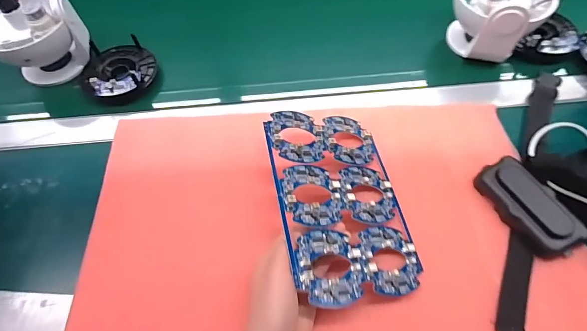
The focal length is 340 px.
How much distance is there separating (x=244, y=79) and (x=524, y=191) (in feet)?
2.796

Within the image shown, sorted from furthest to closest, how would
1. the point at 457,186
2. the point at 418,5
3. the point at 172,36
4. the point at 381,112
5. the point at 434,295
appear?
1. the point at 418,5
2. the point at 172,36
3. the point at 381,112
4. the point at 457,186
5. the point at 434,295

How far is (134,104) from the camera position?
0.483 metres

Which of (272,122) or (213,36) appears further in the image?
(213,36)

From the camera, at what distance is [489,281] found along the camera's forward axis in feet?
1.092

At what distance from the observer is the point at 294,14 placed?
1.015 m

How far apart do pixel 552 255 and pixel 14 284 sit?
545mm

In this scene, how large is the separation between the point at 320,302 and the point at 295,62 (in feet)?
2.982

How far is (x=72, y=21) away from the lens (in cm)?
46.0

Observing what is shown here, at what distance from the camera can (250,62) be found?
1.045m

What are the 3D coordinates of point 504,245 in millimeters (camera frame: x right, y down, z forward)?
(214, 81, 350)

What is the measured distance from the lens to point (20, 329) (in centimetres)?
32.3

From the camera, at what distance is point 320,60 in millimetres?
1076

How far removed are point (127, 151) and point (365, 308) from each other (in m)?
0.326

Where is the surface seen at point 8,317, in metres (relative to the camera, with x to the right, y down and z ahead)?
(-0.272, 0.145, 0.326)

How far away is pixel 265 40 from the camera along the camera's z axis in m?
1.029

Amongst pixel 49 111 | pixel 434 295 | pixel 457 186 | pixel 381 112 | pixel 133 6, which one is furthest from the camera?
pixel 133 6

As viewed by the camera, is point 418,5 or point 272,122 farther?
point 418,5

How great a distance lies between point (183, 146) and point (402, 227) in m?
0.294

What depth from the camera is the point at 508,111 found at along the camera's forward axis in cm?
45.7

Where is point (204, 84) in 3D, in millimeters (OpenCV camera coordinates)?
(-258, -235, 999)

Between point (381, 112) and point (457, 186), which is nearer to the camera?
point (457, 186)
